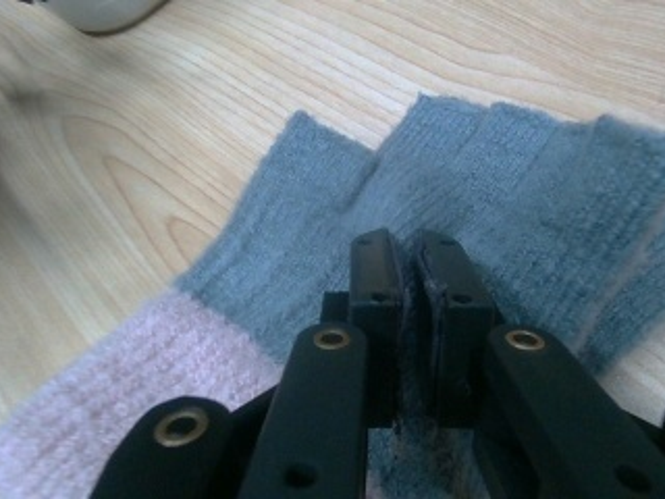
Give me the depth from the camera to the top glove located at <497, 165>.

11.2 cm

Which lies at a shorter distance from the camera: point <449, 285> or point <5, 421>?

point <449, 285>

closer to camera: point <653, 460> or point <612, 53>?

point <653, 460>

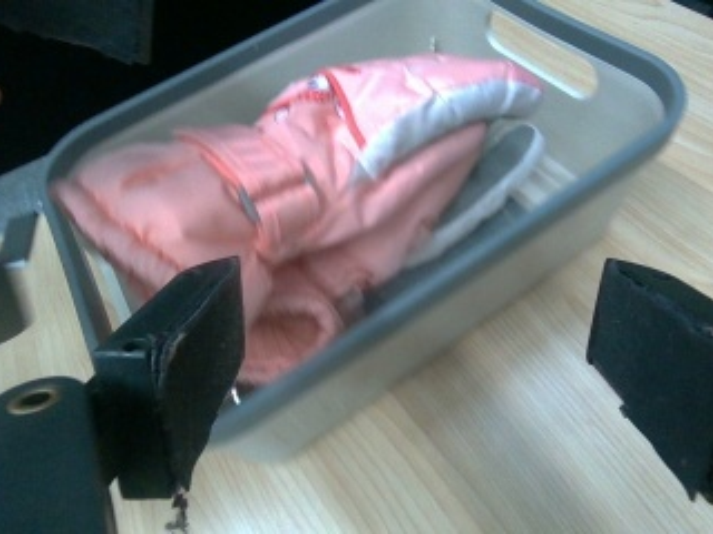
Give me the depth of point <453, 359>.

24.7 cm

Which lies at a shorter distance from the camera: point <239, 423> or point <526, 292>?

point <239, 423>

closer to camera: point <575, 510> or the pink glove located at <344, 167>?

the pink glove located at <344, 167>

